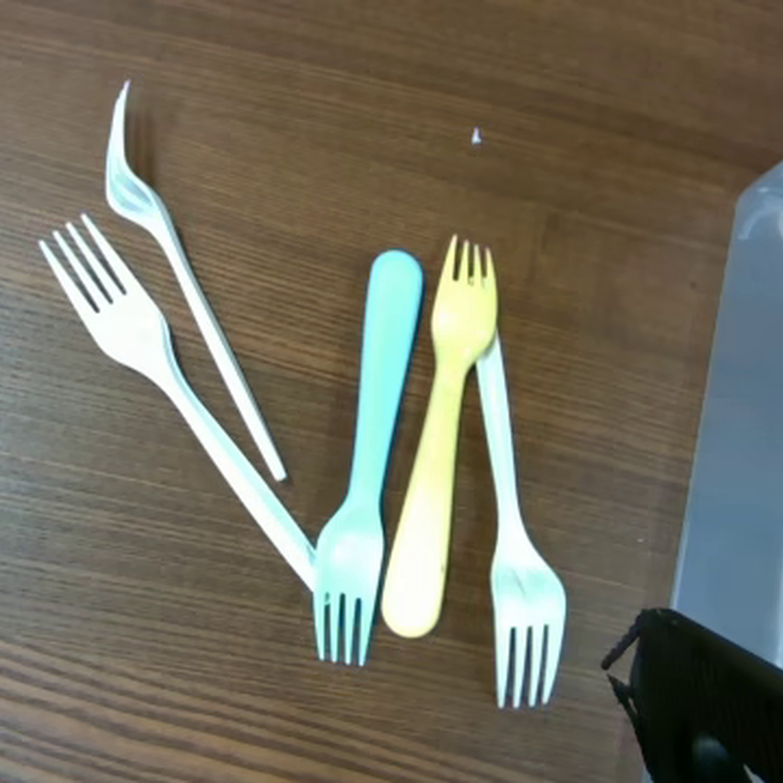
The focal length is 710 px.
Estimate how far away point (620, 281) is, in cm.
30.1
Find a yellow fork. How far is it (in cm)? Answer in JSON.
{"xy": [466, 294], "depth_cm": 28.3}
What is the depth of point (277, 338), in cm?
27.9
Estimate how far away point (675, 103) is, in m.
0.325
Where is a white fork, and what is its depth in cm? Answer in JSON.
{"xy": [529, 594], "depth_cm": 26.2}
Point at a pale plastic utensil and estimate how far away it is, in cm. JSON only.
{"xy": [351, 547], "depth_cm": 26.0}
